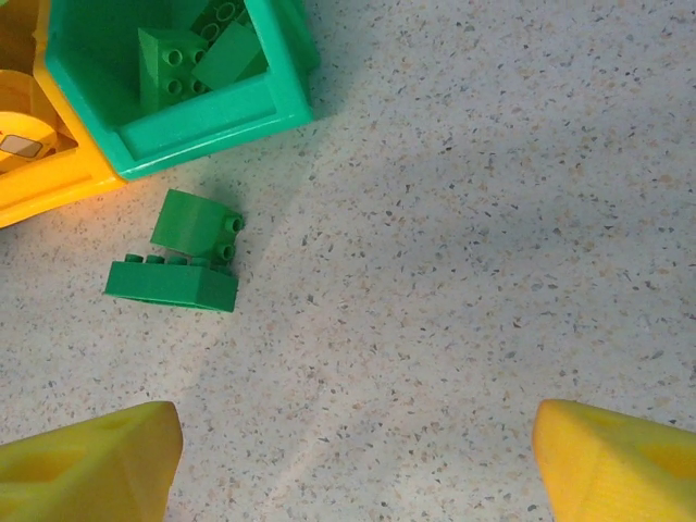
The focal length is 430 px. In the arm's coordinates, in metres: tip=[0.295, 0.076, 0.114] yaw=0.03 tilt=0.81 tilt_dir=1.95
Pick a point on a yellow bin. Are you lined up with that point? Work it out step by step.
Yellow bin: at (54, 165)
Going straight down, the gripper lands at: (436, 406)
Error right in the picture ≈ -0.206 m
Error up in the picture ≈ 0.136 m
Picture right, in the arm's axes = (cos(yaw), sin(yaw)) = (cos(0.03), sin(0.03)) = (1.000, 0.030)
Picture up, in the arm's axes = (-sin(yaw), cos(yaw)) = (-0.030, 1.000)
Move = error right × picture right + error up × picture up = -0.206 × (1.000, 0.030) + 0.136 × (-0.030, 1.000) = (-0.210, 0.130) m
Target = tip + move = (0.295, 0.076) + (-0.210, 0.130) = (0.085, 0.206) m
Distance to move = √((-0.210)² + 0.130²) = 0.247 m
Lined up (within 0.02 m)? 0.247 ≥ 0.02, so no
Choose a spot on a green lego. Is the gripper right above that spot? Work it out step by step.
Green lego: at (197, 227)
Going straight down, the gripper lands at: (436, 406)
Error right in the picture ≈ -0.116 m
Error up in the picture ≈ 0.092 m
Picture right, in the arm's axes = (cos(yaw), sin(yaw)) = (cos(0.03), sin(0.03)) = (1.000, 0.030)
Picture up, in the arm's axes = (-sin(yaw), cos(yaw)) = (-0.030, 1.000)
Move = error right × picture right + error up × picture up = -0.116 × (1.000, 0.030) + 0.092 × (-0.030, 1.000) = (-0.119, 0.089) m
Target = tip + move = (0.295, 0.076) + (-0.119, 0.089) = (0.176, 0.165) m
Distance to move = √((-0.119)² + 0.089²) = 0.149 m
Lined up (within 0.02 m)? 0.149 ≥ 0.02, so no
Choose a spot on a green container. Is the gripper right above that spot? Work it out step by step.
Green container: at (92, 53)
Going straight down, the gripper lands at: (436, 406)
Error right in the picture ≈ -0.161 m
Error up in the picture ≈ 0.183 m
Picture right, in the arm's axes = (cos(yaw), sin(yaw)) = (cos(0.03), sin(0.03)) = (1.000, 0.030)
Picture up, in the arm's axes = (-sin(yaw), cos(yaw)) = (-0.030, 1.000)
Move = error right × picture right + error up × picture up = -0.161 × (1.000, 0.030) + 0.183 × (-0.030, 1.000) = (-0.166, 0.178) m
Target = tip + move = (0.295, 0.076) + (-0.166, 0.178) = (0.129, 0.254) m
Distance to move = √((-0.166)² + 0.178²) = 0.243 m
Lined up (within 0.02 m)? 0.243 ≥ 0.02, so no
